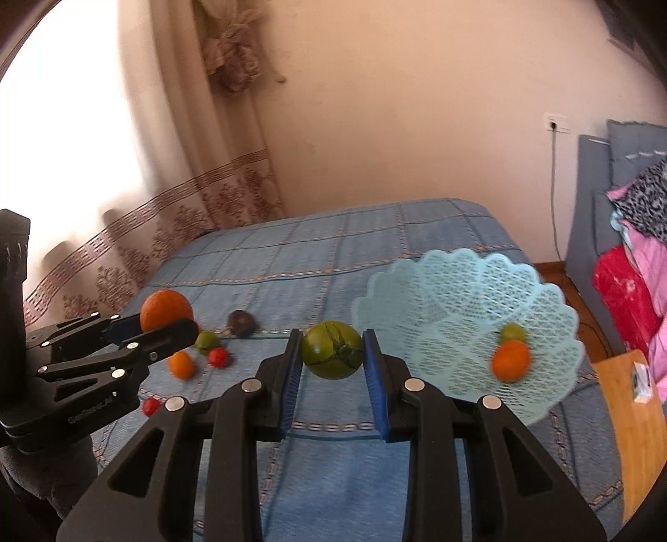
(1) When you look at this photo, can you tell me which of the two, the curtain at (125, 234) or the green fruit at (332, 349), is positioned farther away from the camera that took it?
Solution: The curtain
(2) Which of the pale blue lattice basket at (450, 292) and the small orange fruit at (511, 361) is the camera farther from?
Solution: The pale blue lattice basket
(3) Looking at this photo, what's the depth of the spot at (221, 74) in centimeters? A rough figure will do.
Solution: ~78 cm
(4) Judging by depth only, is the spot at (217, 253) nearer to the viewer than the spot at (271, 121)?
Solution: Yes
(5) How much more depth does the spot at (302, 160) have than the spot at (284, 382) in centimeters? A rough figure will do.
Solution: ~111 cm
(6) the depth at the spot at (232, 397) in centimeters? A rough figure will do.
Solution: ~7 cm
